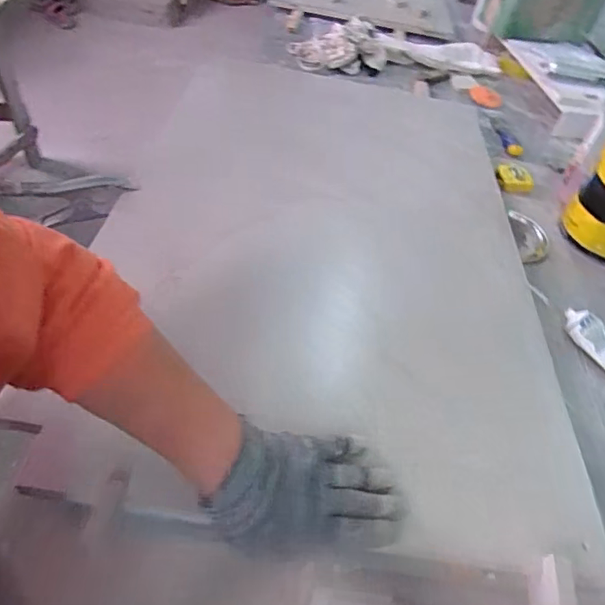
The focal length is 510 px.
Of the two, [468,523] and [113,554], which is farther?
[113,554]

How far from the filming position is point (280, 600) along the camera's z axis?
1.186 meters

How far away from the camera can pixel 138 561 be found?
1174mm

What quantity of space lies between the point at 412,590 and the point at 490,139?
0.864m

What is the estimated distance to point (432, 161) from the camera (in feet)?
2.716

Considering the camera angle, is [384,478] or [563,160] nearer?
[384,478]

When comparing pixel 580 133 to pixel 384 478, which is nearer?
pixel 384 478

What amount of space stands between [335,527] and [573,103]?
3.224 feet

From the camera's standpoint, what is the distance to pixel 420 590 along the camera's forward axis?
38.71 inches

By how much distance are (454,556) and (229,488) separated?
21.2 centimetres

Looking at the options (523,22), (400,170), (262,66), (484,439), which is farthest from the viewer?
(523,22)

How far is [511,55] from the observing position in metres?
1.236

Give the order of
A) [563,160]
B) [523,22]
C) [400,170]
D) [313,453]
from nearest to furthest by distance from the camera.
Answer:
[313,453]
[400,170]
[563,160]
[523,22]

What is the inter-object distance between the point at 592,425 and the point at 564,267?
10.56 inches

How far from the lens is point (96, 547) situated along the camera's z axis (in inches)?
45.45

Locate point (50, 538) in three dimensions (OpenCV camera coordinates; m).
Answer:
(-0.517, 0.474, 1.130)

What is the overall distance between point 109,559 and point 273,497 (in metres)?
0.914

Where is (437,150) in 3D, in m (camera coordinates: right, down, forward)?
(0.234, -0.265, 0.852)

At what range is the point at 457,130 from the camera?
3.104ft

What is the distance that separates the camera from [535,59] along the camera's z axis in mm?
1151

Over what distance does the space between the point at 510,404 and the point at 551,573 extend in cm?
16.5

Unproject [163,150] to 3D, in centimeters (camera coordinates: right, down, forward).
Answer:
(-63.7, -70.6, 228.4)

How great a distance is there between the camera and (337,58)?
43.97 inches
